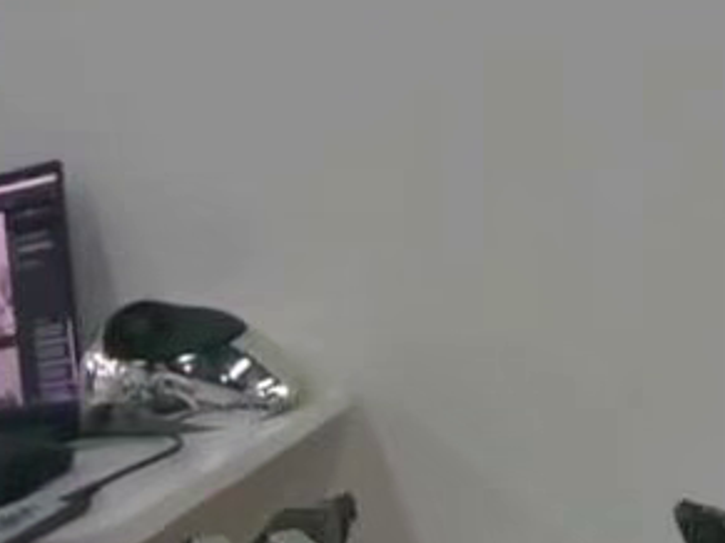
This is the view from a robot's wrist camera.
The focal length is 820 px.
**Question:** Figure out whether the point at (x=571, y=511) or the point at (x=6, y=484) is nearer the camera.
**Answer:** the point at (x=6, y=484)

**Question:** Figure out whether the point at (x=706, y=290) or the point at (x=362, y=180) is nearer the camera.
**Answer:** the point at (x=706, y=290)

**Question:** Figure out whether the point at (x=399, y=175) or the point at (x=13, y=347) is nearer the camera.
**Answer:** the point at (x=399, y=175)

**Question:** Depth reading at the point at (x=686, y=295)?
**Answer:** ~65.3 cm

